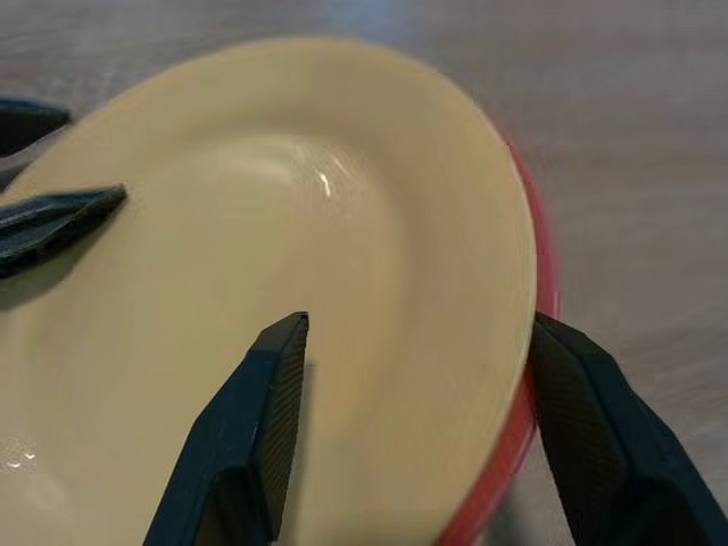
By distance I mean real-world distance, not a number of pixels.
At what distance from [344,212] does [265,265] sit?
32 millimetres

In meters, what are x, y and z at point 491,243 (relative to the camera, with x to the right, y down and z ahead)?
(0.029, -0.006, 0.105)

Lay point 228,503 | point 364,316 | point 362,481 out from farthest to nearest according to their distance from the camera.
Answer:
point 364,316
point 362,481
point 228,503

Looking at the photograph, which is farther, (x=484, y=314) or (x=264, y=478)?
(x=484, y=314)

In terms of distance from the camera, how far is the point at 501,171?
0.12 m

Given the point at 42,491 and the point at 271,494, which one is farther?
the point at 42,491

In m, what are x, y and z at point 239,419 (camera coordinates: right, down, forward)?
(-0.020, 0.023, 0.072)

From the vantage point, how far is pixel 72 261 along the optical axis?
18.4 centimetres

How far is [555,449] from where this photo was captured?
87 millimetres

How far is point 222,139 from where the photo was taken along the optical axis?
0.19m

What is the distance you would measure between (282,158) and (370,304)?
0.07m

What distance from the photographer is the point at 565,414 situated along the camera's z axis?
0.09m

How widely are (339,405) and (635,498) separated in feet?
0.20

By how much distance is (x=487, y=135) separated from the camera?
0.12 meters

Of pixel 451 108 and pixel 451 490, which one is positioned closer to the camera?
pixel 451 490

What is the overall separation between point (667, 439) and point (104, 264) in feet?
0.60

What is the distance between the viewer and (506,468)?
87 millimetres

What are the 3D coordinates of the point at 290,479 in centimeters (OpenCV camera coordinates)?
(-1.5, 4.2, 9.4)

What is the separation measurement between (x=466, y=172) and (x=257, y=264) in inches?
3.02

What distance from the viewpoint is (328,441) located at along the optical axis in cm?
10.2

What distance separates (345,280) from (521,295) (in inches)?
2.53

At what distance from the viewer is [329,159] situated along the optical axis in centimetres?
15.9

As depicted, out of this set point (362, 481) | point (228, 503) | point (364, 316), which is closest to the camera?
point (228, 503)
